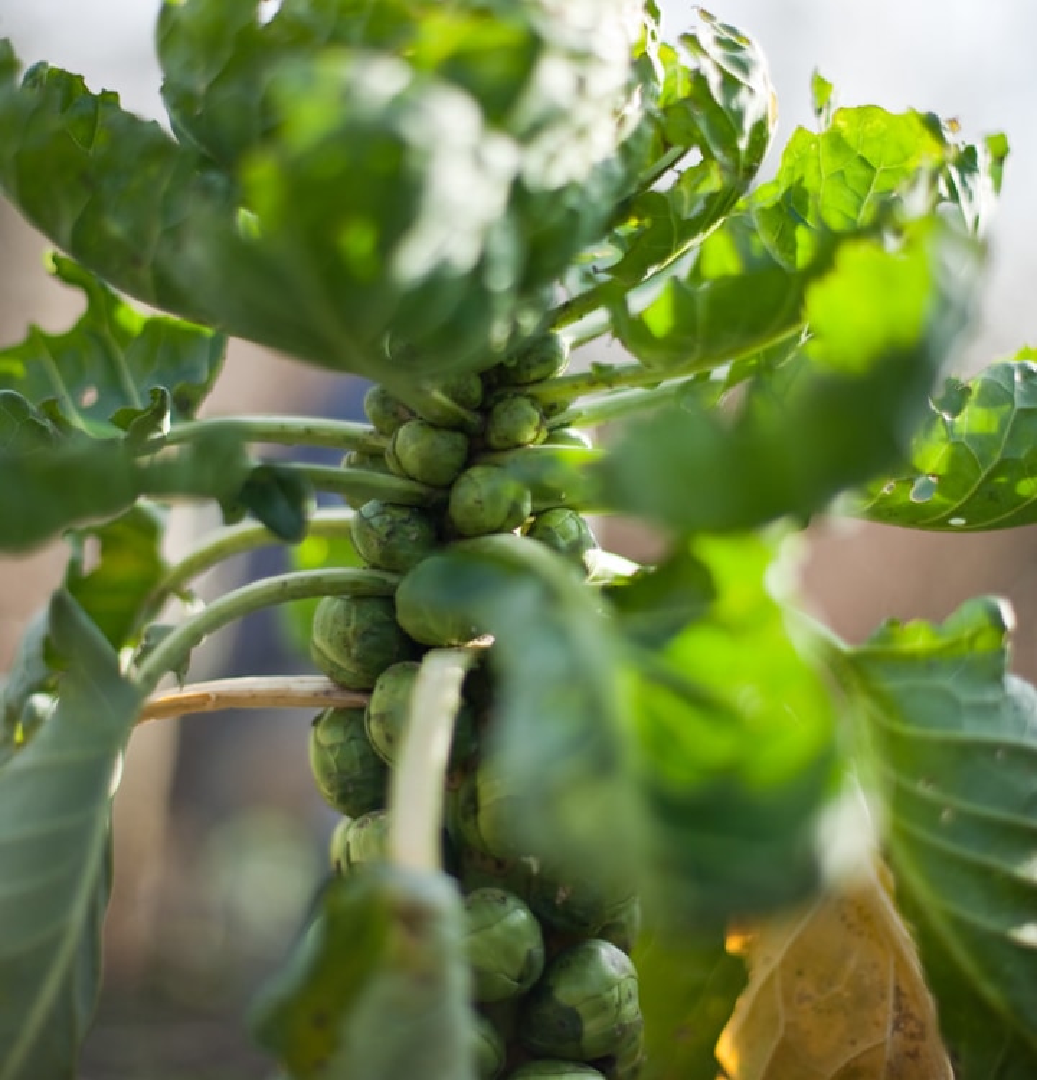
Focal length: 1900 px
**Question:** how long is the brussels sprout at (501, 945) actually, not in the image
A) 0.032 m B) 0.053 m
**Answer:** A

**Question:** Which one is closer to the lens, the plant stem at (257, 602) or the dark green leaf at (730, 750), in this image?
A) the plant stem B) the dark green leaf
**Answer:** B

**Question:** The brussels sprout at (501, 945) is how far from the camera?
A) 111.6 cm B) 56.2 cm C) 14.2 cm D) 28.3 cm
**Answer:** B

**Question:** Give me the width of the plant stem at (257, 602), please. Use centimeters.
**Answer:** 0.9 cm

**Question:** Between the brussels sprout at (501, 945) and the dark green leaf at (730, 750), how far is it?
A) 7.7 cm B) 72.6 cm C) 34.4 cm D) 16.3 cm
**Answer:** D

